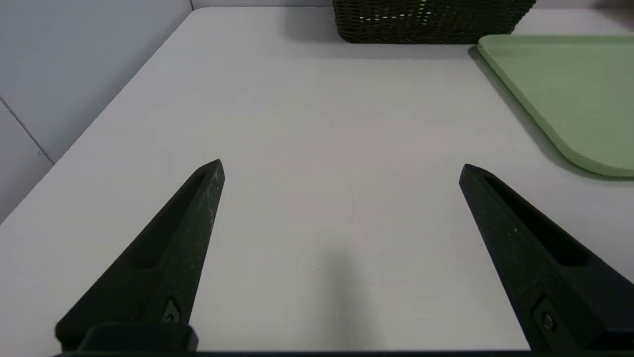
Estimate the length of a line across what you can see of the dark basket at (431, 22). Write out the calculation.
Actual size: about 23.9 cm
Edge pixels: (335, 22), (518, 22)
Size in pixels = 518 - 335 = 183 px
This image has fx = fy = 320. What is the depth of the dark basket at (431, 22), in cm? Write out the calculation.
Distance = focal length * actual size / size in pixels = 320 * 23.9 / 183 = 41.8 cm
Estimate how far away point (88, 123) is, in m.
0.321
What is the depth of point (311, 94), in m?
0.345
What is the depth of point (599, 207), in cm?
22.8
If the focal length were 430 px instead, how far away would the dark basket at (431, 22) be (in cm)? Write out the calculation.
Distance = focal length * actual size / size in pixels = 430 * 23.9 / 183 = 56.2 cm
